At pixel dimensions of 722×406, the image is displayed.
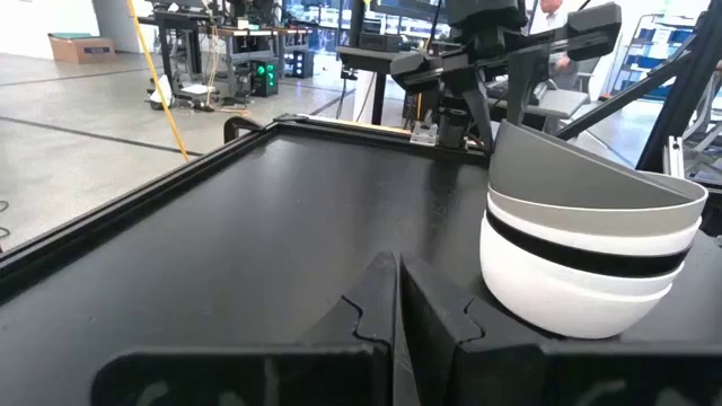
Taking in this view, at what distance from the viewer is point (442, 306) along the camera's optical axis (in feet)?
0.232

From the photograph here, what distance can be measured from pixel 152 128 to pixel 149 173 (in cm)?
118.7

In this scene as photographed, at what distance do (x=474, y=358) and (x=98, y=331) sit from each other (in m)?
0.329

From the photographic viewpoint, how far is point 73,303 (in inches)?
11.98

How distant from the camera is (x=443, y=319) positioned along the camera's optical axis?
0.216 ft

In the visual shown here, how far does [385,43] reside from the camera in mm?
1290

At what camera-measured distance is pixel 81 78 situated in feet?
16.808

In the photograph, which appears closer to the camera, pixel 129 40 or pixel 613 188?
pixel 613 188

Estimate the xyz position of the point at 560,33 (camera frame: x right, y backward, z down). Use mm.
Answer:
(155, -287, -138)

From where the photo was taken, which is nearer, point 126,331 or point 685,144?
point 126,331

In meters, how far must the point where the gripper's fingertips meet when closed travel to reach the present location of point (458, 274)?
0.305

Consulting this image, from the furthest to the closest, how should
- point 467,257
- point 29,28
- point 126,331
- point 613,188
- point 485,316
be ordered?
point 29,28 → point 467,257 → point 126,331 → point 613,188 → point 485,316

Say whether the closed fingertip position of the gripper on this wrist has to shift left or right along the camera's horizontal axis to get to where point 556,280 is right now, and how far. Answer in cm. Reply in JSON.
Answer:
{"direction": "right", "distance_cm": 13.3}

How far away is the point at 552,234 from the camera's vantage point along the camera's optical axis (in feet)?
0.858

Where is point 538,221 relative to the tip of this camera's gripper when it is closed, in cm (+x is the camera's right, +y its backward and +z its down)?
(11.8, -15.7, -0.8)

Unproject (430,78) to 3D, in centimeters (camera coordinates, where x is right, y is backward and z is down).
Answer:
(6.4, -34.8, -12.3)

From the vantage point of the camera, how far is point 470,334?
6.0 centimetres

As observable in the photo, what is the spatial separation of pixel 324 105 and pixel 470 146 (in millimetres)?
4386

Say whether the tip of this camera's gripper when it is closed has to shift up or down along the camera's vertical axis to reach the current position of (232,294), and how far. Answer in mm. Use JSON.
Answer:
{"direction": "down", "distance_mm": 61}

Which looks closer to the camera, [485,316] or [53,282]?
[485,316]

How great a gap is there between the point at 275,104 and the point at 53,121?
2.347m

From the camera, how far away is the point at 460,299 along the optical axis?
0.074 m

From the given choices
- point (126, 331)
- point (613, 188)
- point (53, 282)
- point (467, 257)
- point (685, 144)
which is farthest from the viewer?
point (685, 144)

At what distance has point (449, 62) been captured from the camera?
0.330m

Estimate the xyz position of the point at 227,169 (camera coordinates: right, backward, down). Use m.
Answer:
(-0.219, -0.585, -0.060)

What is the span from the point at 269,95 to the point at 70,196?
3406 mm

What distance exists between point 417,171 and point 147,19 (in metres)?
5.151
